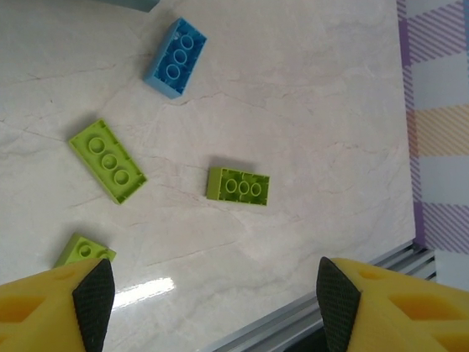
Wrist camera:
I'm wondering whether the lime green brick at (233, 186) is less wide than 7.6 cm. Yes or no?
yes
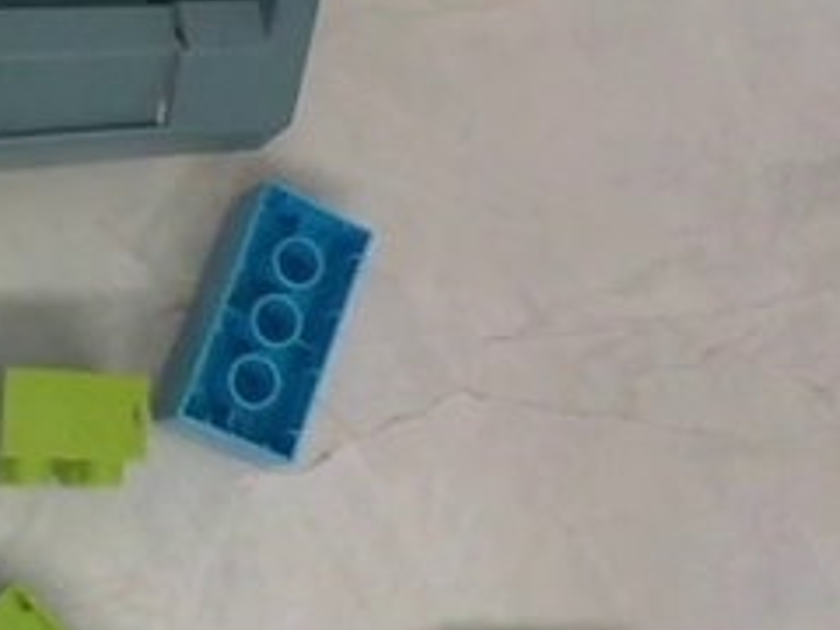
I'm wondering whether the blue lego at (239, 379) is less wide than 1.8 cm. Yes or no?
no
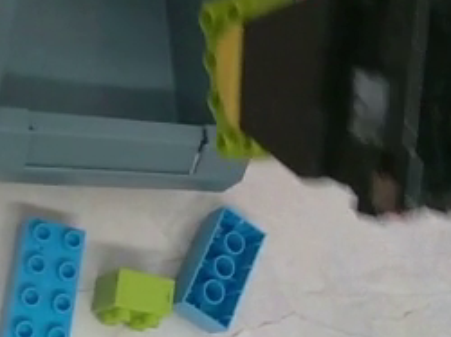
I'm wondering whether the blue brick at (226, 249) is less wide than 2 cm. Yes or no?
no
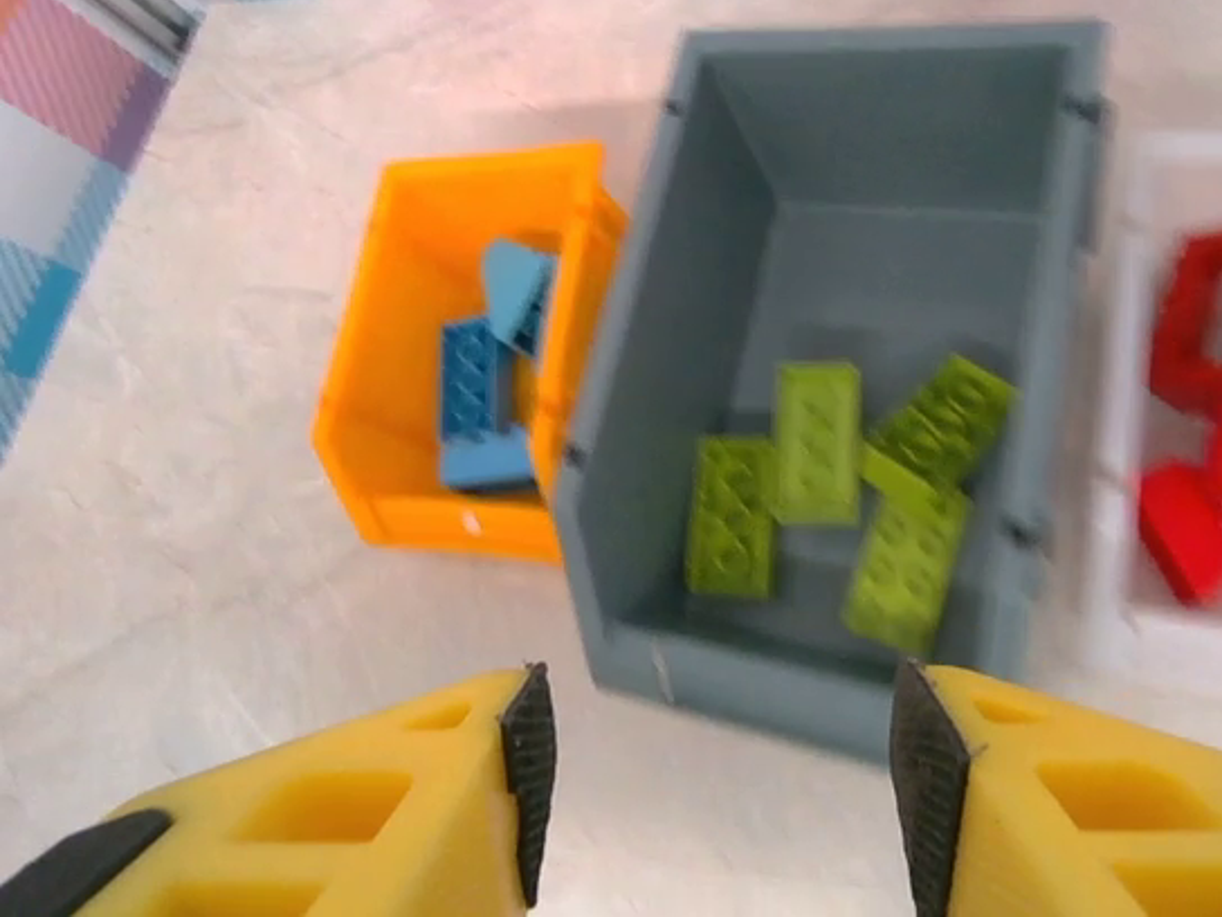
I'm wondering whether the lime green lego at (816, 421) is less wide than 1 cm. Yes or no?
no
